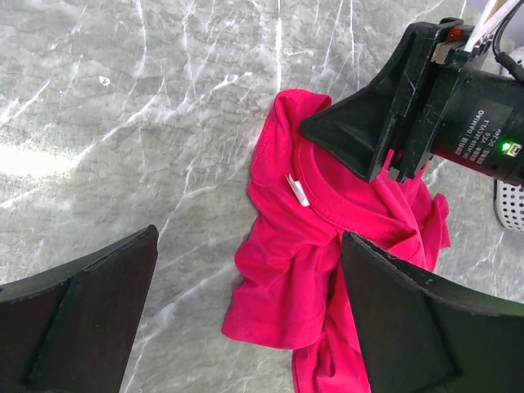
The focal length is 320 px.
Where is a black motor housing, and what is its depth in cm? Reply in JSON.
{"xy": [479, 115], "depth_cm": 18.0}
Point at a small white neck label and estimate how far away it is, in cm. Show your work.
Pixel: (297, 189)
Edges: (290, 174), (305, 205)
Apparent size = sqrt((305 - 290)^2 + (205 - 174)^2) = 34 px
Real size ≈ 3.0 cm
Distance from the camera = focal length * real size / apparent size = 320 * 3.0 / 34 = 28.2 cm
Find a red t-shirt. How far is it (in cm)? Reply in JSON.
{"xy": [312, 261], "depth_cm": 28.3}
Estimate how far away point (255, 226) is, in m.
0.283
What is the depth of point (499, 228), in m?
0.533
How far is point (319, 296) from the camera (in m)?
0.290
